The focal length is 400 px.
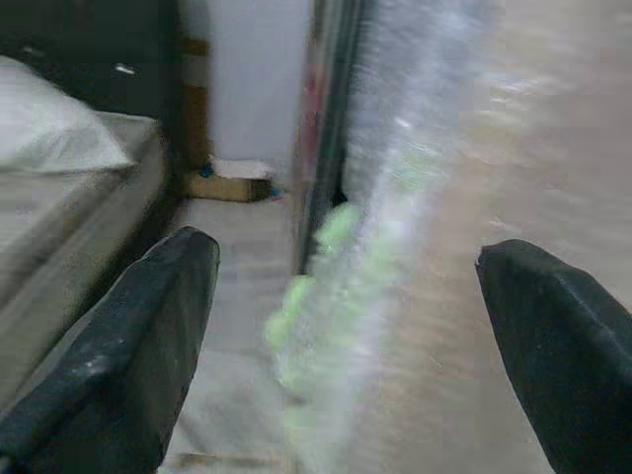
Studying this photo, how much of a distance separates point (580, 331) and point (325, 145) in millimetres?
919

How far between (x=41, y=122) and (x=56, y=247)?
0.297 m

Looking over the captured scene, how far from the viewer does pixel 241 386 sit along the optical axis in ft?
3.021

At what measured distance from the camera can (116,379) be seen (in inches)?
2.15

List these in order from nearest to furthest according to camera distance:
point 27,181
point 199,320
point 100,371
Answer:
point 100,371 → point 199,320 → point 27,181

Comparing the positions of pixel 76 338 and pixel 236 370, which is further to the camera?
pixel 236 370

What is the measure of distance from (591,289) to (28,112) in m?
1.091

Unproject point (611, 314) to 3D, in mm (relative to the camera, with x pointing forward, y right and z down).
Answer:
(65, 48, 13)

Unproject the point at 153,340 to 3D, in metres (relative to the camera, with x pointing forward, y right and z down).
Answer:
(0.062, -0.025, 0.016)

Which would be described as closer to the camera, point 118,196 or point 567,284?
point 567,284

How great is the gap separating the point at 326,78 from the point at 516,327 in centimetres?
90.1

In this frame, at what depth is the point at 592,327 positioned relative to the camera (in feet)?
0.207

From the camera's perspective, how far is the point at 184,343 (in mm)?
76

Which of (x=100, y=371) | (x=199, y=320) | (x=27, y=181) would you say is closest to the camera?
(x=100, y=371)

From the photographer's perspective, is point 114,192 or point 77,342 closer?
point 77,342

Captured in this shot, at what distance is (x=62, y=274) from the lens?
2.606 feet

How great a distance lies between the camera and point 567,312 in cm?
6.8

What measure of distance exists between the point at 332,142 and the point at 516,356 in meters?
0.901

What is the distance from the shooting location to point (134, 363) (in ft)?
0.189

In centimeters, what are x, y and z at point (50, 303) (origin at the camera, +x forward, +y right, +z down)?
(76.9, -50.4, 13.1)

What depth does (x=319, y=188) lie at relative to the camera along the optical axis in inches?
39.25

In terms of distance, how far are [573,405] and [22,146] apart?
3.452 feet

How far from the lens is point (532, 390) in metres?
0.078
